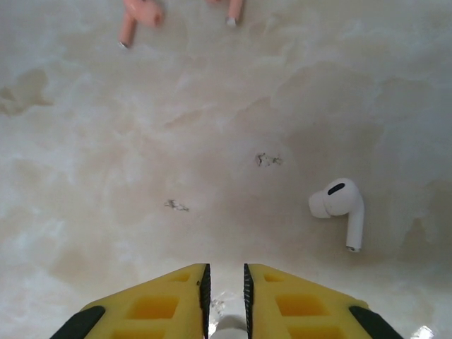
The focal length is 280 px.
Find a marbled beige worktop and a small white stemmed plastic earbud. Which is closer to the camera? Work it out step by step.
Marbled beige worktop: at (106, 177), depth ≈ 16.1 cm
Small white stemmed plastic earbud: at (339, 205), depth ≈ 11.8 cm
Depths: 11.8 < 16.1
Closer to the camera: small white stemmed plastic earbud
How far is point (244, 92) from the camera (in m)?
0.143
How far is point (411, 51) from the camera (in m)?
0.125
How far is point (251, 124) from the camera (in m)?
0.141
